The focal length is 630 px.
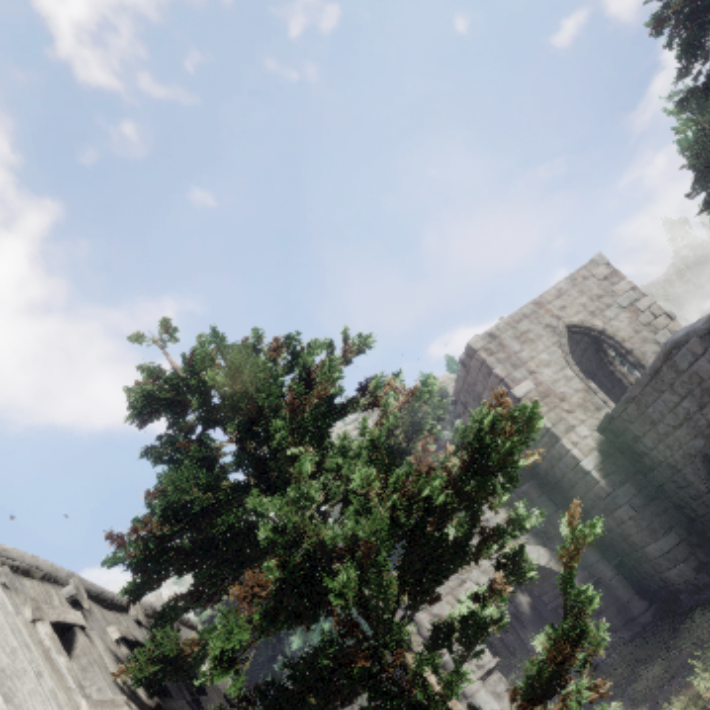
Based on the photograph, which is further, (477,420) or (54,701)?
(477,420)

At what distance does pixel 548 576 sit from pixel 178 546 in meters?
16.0

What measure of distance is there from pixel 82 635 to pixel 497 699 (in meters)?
14.7

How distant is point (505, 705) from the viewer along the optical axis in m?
17.7

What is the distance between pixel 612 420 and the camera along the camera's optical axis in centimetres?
1857

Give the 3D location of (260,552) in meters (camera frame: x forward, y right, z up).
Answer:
(7.74, -1.21, -2.52)

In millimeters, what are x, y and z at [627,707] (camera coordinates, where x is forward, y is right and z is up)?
(15888, 6862, -8973)

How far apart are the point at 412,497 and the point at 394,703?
2032 millimetres

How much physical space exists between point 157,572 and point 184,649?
3.29 feet

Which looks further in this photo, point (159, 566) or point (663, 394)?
point (663, 394)

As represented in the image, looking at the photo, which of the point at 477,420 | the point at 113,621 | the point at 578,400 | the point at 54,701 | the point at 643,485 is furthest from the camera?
the point at 578,400

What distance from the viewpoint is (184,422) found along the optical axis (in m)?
8.81

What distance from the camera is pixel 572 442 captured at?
19245 millimetres

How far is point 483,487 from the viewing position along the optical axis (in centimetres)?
712

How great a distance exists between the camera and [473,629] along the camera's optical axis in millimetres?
7699

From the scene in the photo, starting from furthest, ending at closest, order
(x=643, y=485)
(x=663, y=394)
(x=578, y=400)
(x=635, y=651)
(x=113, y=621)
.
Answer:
(x=578, y=400) → (x=643, y=485) → (x=635, y=651) → (x=663, y=394) → (x=113, y=621)

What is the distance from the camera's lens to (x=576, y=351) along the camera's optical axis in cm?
2603

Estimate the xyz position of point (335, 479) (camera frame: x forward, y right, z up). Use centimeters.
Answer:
(841, -28, -171)

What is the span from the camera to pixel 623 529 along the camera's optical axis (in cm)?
1891

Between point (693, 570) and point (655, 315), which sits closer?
point (693, 570)

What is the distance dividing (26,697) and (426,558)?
4394 mm

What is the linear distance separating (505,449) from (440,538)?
206cm

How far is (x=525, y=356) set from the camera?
2069 cm
